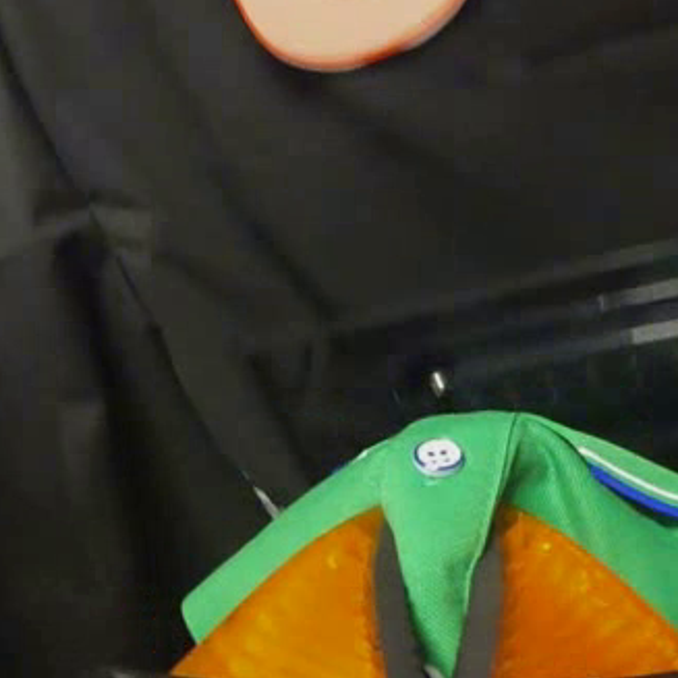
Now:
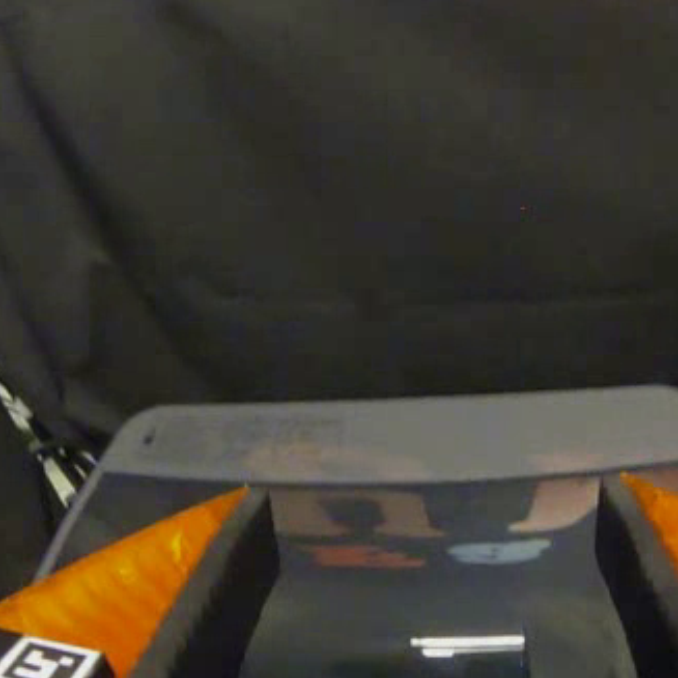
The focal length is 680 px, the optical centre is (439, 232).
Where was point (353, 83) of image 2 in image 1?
[579, 180]
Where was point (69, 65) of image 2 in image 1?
[294, 200]
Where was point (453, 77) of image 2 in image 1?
[673, 158]
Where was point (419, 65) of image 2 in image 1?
[639, 152]
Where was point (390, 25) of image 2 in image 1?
[601, 118]
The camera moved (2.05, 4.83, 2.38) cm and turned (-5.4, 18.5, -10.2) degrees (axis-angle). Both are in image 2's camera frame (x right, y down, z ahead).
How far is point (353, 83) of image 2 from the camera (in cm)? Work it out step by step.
In image 1: (579, 180)
Lens distortion: too large to triangulate
Depth ≈ 61.6 cm
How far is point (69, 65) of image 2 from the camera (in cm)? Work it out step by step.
In image 1: (294, 200)
Lens distortion: too large to triangulate
Depth ≈ 62.9 cm
